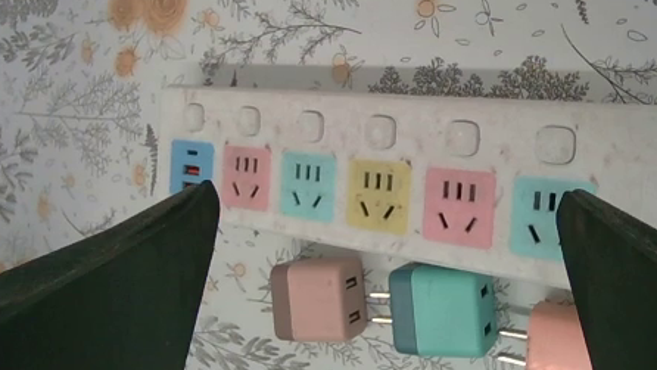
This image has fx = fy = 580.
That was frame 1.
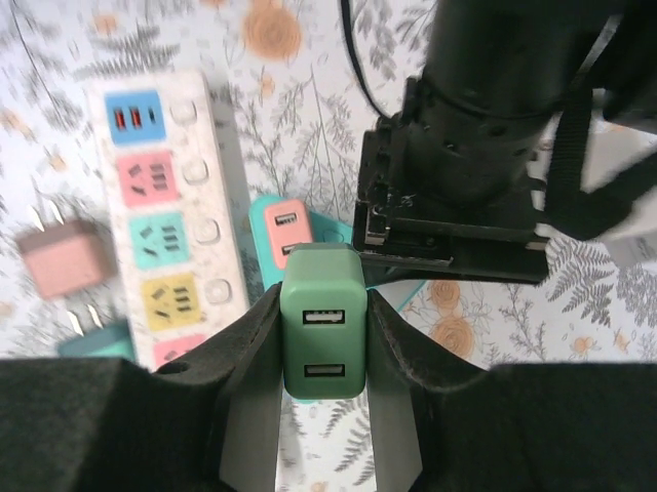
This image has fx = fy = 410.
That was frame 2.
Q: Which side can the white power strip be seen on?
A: left
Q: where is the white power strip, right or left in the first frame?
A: right
